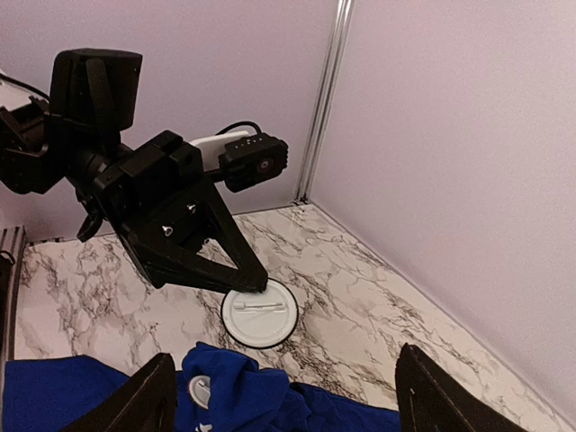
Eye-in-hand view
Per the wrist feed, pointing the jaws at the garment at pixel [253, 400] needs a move down.
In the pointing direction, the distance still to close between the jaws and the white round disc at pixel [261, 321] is 2.3 in.
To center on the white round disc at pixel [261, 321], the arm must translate left.
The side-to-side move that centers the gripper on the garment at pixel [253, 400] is 0.9 in to the left.
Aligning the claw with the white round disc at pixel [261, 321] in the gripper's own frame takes 0.4 in to the left and 1.4 in down.
